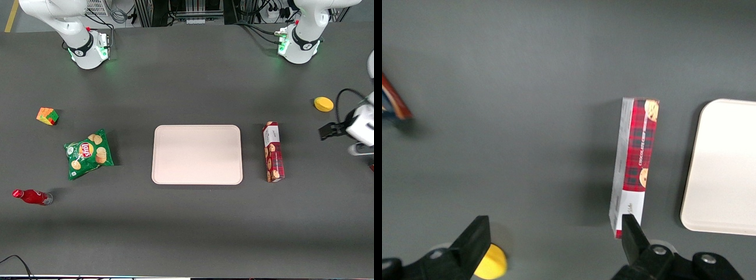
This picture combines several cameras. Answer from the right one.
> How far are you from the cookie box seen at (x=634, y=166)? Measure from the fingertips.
Around 9.1 inches.
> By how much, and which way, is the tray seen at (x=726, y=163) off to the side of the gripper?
12.8 inches right.
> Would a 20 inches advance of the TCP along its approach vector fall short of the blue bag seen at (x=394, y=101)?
No.
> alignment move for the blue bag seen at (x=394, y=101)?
11.3 inches left / 3.3 inches up.
